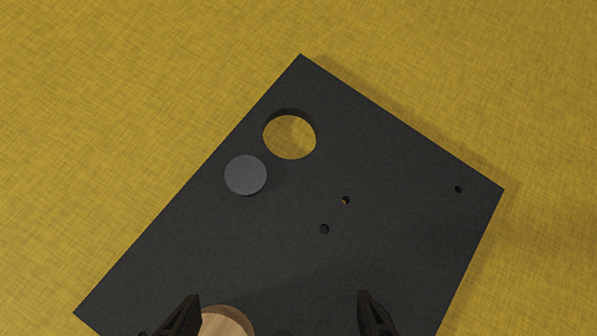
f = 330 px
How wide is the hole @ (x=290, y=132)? 3 cm
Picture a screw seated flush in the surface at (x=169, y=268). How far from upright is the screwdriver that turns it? 0°
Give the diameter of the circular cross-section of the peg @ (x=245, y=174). 2 cm
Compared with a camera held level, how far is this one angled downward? 71°
